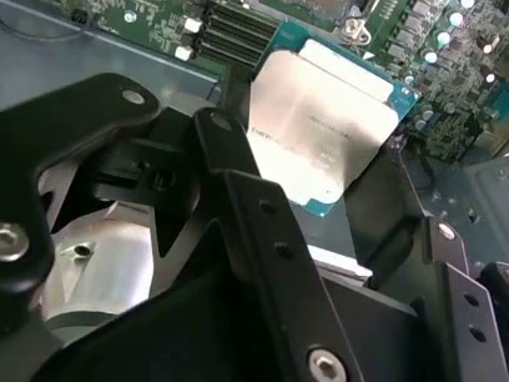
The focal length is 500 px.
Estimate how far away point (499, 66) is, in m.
0.327
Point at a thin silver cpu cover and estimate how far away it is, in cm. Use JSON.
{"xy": [317, 130], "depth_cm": 14.5}
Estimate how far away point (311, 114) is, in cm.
14.3
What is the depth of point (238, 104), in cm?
13.2
